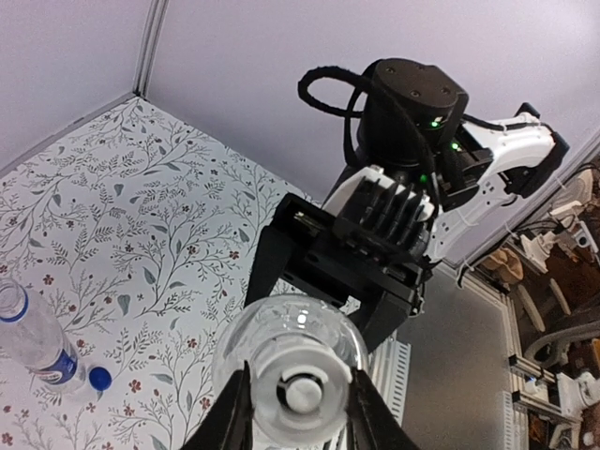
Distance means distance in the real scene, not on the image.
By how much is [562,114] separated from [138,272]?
2.867 feet

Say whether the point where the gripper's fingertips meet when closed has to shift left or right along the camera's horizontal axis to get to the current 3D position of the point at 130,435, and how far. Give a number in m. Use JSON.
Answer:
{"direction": "left", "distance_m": 0.205}

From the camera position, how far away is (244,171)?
27.74 inches

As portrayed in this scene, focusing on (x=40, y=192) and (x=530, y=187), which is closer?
(x=530, y=187)

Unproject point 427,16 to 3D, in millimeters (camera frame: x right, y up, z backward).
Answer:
(249, 393, -494)

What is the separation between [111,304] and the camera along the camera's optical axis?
39.4 centimetres

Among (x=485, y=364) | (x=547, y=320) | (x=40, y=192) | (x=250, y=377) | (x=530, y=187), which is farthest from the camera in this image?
(x=547, y=320)

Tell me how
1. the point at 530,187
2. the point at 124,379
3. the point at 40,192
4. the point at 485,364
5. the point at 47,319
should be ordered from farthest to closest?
the point at 485,364, the point at 40,192, the point at 530,187, the point at 124,379, the point at 47,319

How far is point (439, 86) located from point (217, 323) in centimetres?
42.1

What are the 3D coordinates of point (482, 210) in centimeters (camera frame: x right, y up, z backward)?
(29.2, 1.7, -44.7)

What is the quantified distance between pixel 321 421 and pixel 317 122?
0.683 meters

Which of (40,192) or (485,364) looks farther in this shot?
(485,364)

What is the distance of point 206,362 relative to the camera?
40.7cm

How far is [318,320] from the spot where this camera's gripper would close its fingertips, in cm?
2.5

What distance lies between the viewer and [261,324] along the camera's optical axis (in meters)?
0.112

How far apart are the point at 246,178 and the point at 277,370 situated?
0.630 metres

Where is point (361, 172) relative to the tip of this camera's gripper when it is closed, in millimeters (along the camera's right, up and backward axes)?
(28, 74, -47)

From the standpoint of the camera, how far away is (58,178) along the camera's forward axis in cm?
46.9

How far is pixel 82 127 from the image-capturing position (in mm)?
568

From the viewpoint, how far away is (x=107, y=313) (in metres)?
0.383

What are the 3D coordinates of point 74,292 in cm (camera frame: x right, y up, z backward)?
(-31.9, -10.3, -37.4)

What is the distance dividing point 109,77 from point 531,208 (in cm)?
106.9

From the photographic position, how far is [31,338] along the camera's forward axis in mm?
172

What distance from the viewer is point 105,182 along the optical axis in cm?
51.6

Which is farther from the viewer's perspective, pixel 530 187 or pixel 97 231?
pixel 97 231

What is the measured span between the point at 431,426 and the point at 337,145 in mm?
626

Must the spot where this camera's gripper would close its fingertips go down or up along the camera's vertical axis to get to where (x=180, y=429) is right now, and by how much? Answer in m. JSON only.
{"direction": "down", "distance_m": 0.214}
